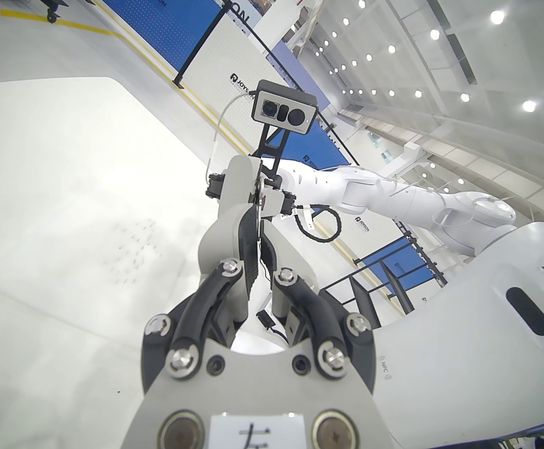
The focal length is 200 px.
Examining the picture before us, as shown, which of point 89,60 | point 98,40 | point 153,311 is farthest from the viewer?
point 98,40

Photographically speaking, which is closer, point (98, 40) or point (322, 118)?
point (98, 40)

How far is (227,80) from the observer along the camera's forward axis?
8.435 feet

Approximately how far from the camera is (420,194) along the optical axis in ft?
1.484

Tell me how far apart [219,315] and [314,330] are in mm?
35

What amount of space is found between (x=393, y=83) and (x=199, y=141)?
21.827ft

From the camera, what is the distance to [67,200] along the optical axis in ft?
0.963

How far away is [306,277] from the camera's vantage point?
8.9cm

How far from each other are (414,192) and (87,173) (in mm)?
664

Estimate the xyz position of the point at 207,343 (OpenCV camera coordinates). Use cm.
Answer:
(-1.9, 3.9, 6.6)

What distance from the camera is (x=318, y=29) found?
19.660 ft

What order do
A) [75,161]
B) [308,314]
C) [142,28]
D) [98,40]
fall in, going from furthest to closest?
[142,28] > [98,40] > [75,161] > [308,314]

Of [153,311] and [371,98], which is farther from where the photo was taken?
[371,98]

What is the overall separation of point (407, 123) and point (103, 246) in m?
8.059

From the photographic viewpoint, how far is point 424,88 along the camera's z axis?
503.6cm

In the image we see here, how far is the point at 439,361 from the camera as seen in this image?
297 mm

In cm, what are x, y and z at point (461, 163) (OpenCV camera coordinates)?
(493.1, -154.6, 480.1)

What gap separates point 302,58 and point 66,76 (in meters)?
7.384

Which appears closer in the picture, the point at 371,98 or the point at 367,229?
the point at 367,229

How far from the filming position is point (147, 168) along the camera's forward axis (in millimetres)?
463

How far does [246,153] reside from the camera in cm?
310.0

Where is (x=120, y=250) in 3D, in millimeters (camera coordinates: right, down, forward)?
(-232, 42, 319)

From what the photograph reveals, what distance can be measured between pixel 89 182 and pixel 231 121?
291.1 centimetres
